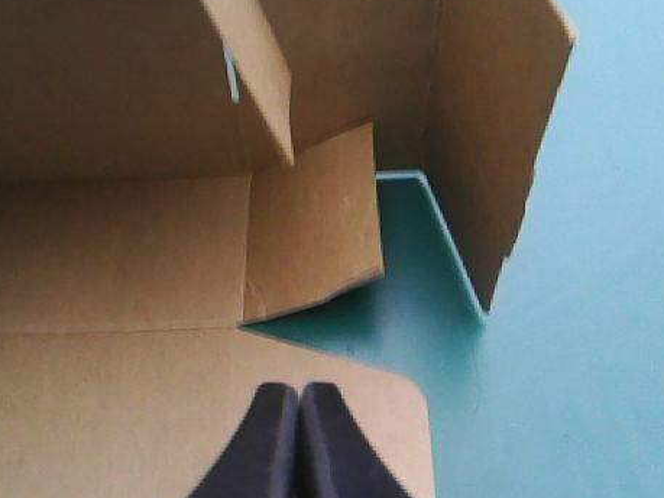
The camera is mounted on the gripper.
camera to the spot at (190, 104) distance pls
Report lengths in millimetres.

337 mm

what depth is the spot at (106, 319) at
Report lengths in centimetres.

38 cm

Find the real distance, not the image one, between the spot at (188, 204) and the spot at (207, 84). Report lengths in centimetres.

11 cm

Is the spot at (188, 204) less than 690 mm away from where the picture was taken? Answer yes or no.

yes

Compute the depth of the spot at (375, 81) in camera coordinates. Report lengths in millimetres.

352 mm

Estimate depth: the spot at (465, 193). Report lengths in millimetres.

356 mm

